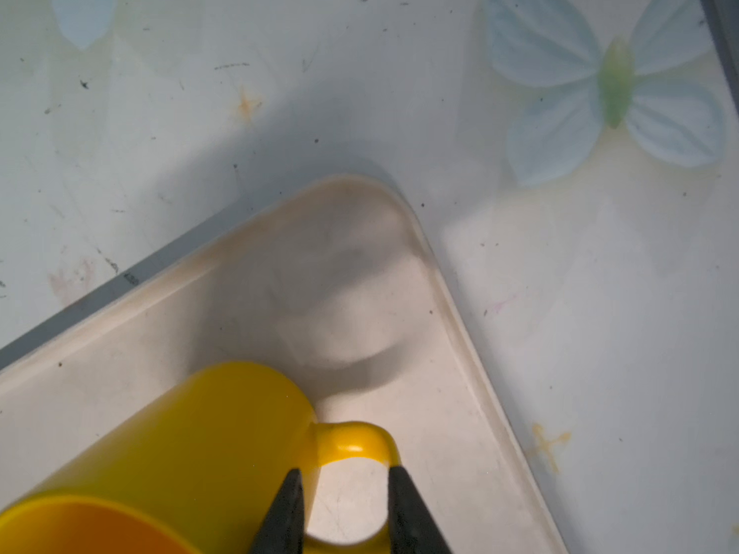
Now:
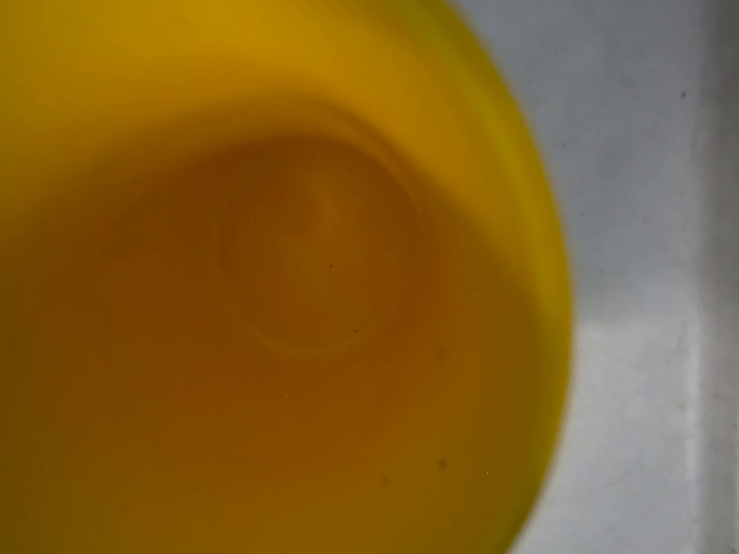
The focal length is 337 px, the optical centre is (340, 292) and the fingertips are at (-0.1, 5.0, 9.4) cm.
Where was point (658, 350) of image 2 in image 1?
[486, 472]
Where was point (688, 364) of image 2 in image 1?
[510, 479]
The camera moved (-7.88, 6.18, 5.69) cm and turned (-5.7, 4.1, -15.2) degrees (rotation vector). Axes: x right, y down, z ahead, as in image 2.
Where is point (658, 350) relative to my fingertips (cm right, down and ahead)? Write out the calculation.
Match in image 1: (486, 472)
Lens distortion: small
Without the rotation = (486, 472) rotated by (5.7, -4.1, 15.2) degrees = (408, 454)
Disparity in x = 408 - 658 = -250 px
Pixels from centre = 408 - 340 = 68 px
Depth = (focal length × move right - pixels from centre × move ahead) / disparity = (337 × (-7.88) - 68 × 5.69) / (-250) = (-2655.56 - 386.92) / (-250) = -3042.48 / (-250) = 12.2 cm
Right of the camera ≈ 11.5 cm
Down from the camera ≈ 1.9 cm
Offset = (right, down, depth) - fingertips = (11.5, 1.9, 12.2) - (-0.1, 5.0, 9.4) = (11.6, -3.1, 2.8) cm
Between the fingers? no
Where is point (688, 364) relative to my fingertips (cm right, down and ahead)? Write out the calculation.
Match in image 1: (510, 479)
Lens distortion: small
Without the rotation = (510, 479) rotated by (5.7, -4.1, 15.2) degrees = (427, 465)
Disparity in x = 427 - 688 = -261 px
Pixels from centre = 427 - 340 = 87 px
Depth = (focal length × move right - pixels from centre × move ahead) / disparity = (337 × (-7.88) - 87 × 5.69) / (-261) = (-2655.56 - 495.03) / (-261) = -3150.59 / (-261) = 12.1 cm
Right of the camera ≈ 12.6 cm
Down from the camera ≈ 2.4 cm
Offset = (right, down, depth) - fingertips = (12.6, 2.4, 12.1) - (-0.1, 5.0, 9.4) = (12.7, -2.6, 2.7) cm
Between the fingers? no
